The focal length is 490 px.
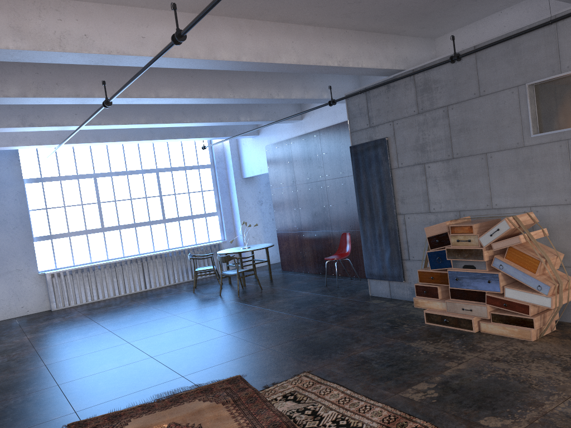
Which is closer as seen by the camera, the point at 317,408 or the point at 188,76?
the point at 317,408

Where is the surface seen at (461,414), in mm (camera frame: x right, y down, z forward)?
(1179, 1442, 3754)

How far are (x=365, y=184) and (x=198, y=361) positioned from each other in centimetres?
379

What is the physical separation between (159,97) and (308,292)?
432 centimetres

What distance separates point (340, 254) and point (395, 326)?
3528 millimetres

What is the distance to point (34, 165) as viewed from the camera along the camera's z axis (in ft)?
36.7

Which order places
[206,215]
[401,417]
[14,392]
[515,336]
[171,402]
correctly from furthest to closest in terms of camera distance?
[206,215], [14,392], [515,336], [171,402], [401,417]

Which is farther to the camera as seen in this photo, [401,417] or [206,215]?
[206,215]

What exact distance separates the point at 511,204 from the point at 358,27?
10.2ft

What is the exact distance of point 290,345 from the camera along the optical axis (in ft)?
20.0

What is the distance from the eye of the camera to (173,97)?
7203 mm

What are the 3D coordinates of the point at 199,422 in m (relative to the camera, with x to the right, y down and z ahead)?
(-0.90, 1.66, 4.16)

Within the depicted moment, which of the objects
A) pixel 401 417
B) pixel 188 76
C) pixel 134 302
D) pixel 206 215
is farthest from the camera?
pixel 206 215

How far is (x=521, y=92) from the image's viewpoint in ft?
18.5

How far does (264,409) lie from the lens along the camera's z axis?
13.9ft

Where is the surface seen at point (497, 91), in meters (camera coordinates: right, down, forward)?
(2.27, -1.58, 5.87)

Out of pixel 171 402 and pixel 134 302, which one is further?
pixel 134 302

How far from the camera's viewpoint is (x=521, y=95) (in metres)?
5.63

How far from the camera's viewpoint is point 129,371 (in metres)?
5.90

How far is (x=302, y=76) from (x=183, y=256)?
6.23 meters

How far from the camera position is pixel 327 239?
10752 mm

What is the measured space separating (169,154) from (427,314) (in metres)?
8.97

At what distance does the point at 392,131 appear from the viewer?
734cm
